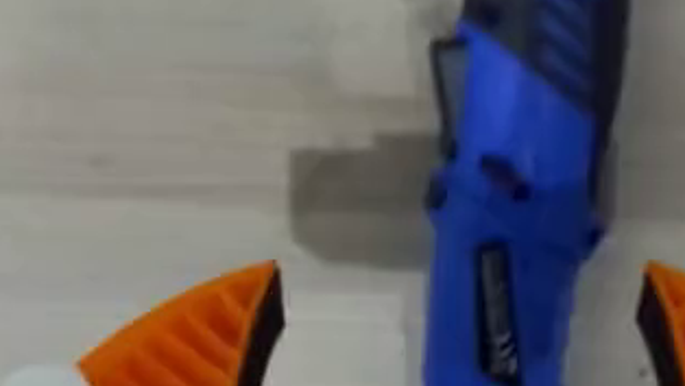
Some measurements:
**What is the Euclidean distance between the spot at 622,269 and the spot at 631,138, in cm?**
About 5 cm.

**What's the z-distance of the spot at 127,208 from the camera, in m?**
I'd estimate 0.29 m.

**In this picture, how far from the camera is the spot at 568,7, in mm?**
It's about 206 mm away.

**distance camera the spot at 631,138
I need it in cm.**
Close to 26 cm.

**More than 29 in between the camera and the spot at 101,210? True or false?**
False.

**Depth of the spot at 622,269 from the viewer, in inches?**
The camera is 11 in from the spot at 622,269.

